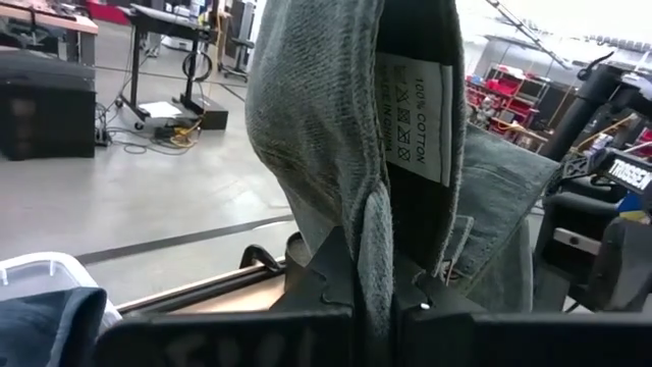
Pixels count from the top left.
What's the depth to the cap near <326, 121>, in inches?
Its depth is about 3.5 inches.

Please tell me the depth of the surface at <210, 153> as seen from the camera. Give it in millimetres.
The depth is 3081 millimetres.

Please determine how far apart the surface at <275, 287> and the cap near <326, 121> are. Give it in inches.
roughly 22.1 inches

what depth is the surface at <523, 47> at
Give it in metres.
Around 4.535 metres.

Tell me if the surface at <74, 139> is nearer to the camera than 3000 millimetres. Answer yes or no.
Yes.

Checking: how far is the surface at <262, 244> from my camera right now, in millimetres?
2161 millimetres or so.

